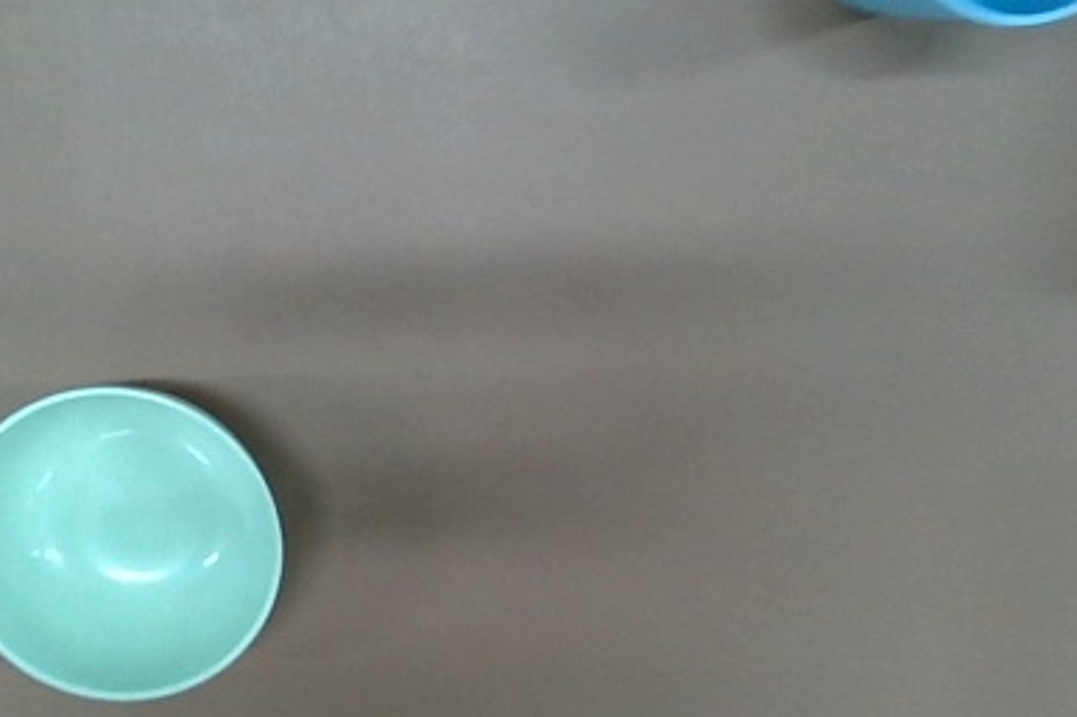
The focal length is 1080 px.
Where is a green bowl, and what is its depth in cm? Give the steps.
Position in the image: (113, 520)
Opposite edges: (114, 389), (114, 698)
Size in the image = 698 − 389 = 309 px
Real size ≈ 13.2 cm
Depth = focal length × real size ÷ size in the image = 1080 × 13.2 ÷ 309 = 46.1 cm
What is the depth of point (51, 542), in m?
0.477
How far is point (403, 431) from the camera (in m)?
0.477
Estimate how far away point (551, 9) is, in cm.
43.2
